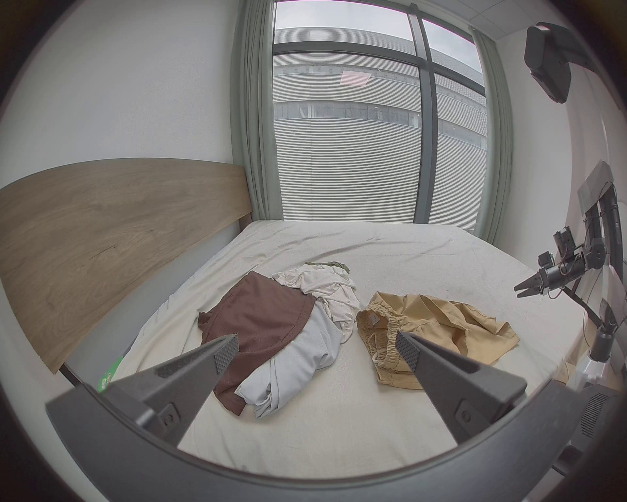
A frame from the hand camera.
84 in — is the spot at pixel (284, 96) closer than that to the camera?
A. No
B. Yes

B

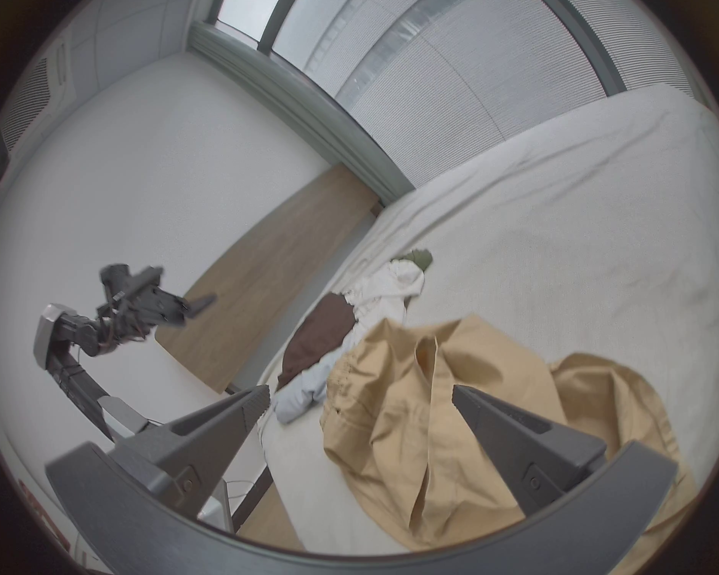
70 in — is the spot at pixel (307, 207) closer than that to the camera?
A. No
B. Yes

B

